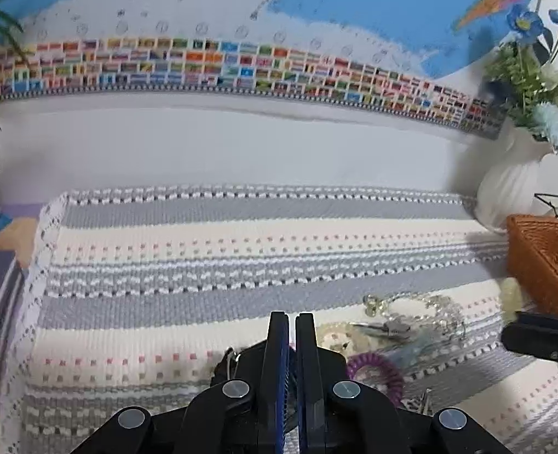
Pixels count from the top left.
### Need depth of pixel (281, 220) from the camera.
14.9in

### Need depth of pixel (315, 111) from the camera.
15.0in

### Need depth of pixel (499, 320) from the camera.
12.0in

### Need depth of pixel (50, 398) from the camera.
6.8in

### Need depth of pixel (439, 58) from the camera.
14.7in

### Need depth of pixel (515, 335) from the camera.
6.2in

